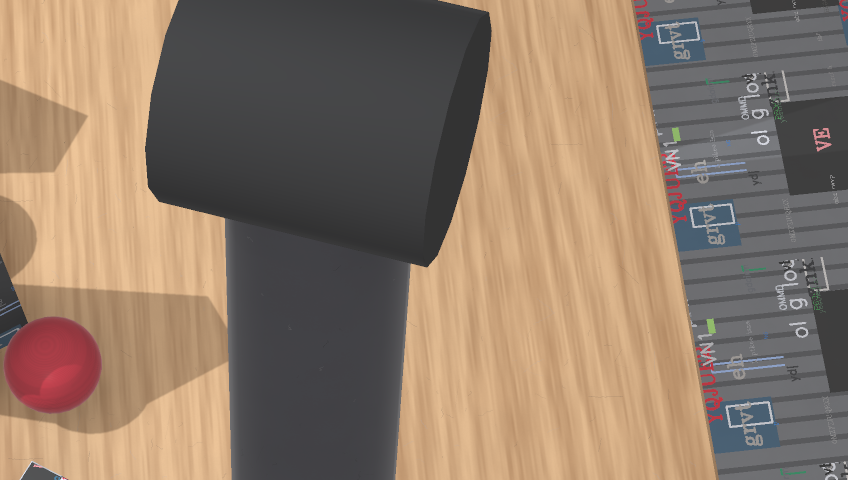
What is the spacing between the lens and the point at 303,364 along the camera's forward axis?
91.9cm

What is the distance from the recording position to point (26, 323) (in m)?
1.380

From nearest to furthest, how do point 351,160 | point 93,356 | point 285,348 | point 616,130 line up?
point 351,160 < point 285,348 < point 93,356 < point 616,130

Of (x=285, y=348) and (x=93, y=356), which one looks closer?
(x=285, y=348)

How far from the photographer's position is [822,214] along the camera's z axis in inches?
92.43

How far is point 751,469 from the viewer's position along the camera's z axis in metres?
2.226

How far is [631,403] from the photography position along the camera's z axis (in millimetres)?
1368

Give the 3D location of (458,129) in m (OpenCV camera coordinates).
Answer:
(0.013, -0.040, 0.845)

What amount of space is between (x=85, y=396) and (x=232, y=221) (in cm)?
48.6

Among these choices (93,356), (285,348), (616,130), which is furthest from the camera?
(616,130)

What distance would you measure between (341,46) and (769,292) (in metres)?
1.545

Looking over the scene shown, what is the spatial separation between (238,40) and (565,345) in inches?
23.76

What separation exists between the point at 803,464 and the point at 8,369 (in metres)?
1.085

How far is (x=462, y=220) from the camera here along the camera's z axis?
142.4cm

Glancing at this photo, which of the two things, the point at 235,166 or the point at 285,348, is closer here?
the point at 235,166

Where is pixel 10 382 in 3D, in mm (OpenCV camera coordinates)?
(-238, 82, 1338)

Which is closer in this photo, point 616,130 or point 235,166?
point 235,166

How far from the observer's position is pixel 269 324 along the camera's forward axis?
2.976ft

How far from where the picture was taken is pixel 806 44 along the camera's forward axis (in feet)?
7.998

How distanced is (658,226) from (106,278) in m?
0.338

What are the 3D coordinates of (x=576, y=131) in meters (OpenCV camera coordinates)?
(0.095, -0.068, 1.451)

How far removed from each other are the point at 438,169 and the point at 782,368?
1503 mm

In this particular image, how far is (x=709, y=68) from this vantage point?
2.426m
